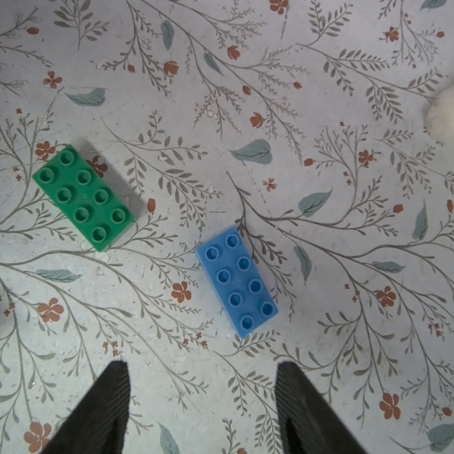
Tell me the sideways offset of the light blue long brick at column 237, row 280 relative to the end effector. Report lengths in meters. Right: 0.023 meters.
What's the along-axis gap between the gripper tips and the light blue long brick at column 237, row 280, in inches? 3.9 inches.
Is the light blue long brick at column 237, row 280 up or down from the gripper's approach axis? Down.
